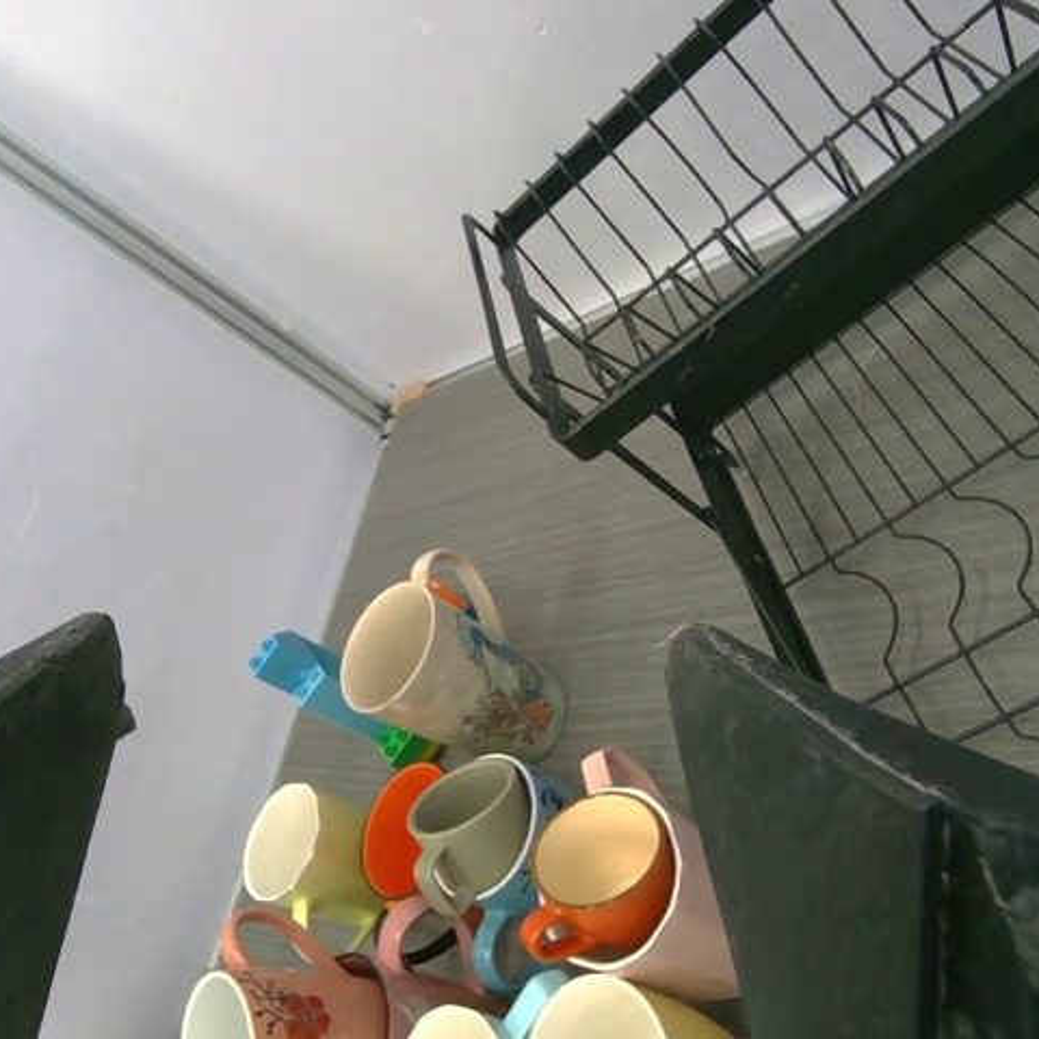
Would a block dropped immediately to the image-left of the yellow mug at (304, 849) crowd the space between the yellow mug at (304, 849) and the pink mug at (680, 962)?
No.
Knock the pink mug at (680, 962) into the handle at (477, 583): which way does the handle go on camera, left or right?
Left.
If the picture were rotated 90 degrees to the left, would the yellow mug at (304, 849) sit below or above the orange mug at (602, 864)?
Below.
In a depth map coloured red for near and blue for far, would the pink mug at (680, 962) be bluer than the handle?
No.
